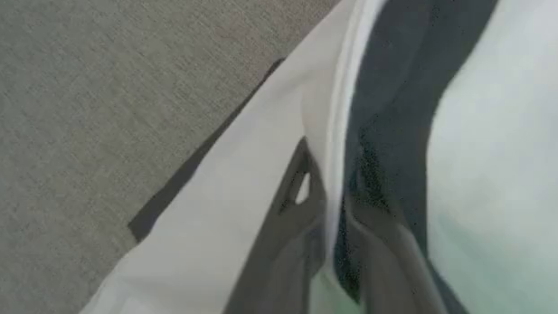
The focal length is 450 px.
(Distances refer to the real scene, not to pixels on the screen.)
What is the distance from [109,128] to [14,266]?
0.060 meters

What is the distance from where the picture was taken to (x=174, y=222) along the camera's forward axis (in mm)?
158

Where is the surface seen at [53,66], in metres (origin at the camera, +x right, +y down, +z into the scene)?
(-0.090, -0.037, 0.183)

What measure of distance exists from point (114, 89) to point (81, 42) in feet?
0.085

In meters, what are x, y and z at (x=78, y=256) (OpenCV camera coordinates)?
(-0.071, 0.035, 0.169)

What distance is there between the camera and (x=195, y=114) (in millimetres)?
168

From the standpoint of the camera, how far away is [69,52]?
183 mm

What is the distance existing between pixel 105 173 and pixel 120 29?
0.189ft

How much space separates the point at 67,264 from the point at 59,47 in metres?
0.085

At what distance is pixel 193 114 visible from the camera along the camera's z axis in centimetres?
16.8

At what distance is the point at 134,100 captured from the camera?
0.174 m

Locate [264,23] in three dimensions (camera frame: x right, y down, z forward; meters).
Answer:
(-0.006, -0.052, 0.169)

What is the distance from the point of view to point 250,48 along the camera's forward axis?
0.550 ft

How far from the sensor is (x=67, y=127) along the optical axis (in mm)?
178

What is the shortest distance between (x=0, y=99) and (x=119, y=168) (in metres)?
0.062

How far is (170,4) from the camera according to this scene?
0.177 metres

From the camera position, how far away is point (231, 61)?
168 millimetres
